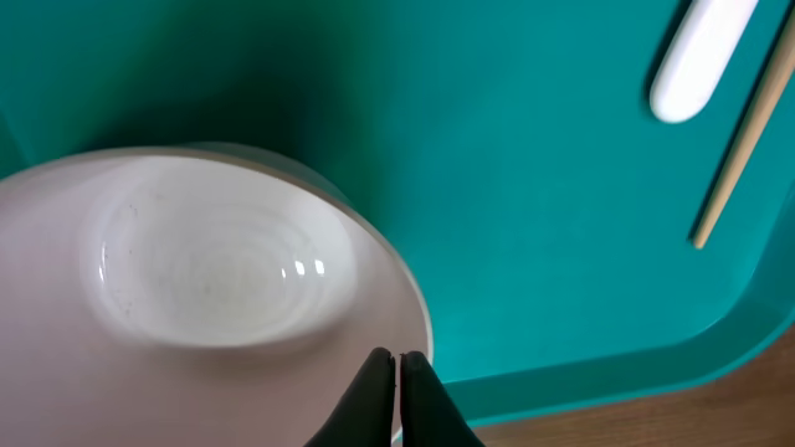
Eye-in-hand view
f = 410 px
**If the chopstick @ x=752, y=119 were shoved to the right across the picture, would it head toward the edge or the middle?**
the edge

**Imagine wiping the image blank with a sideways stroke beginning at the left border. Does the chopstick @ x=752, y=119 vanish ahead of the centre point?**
no

